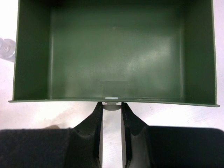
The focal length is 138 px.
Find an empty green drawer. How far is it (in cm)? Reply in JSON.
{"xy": [115, 52], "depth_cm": 18.2}
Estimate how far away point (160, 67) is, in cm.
17.5
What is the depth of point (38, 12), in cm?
16.2
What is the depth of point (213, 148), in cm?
3.1
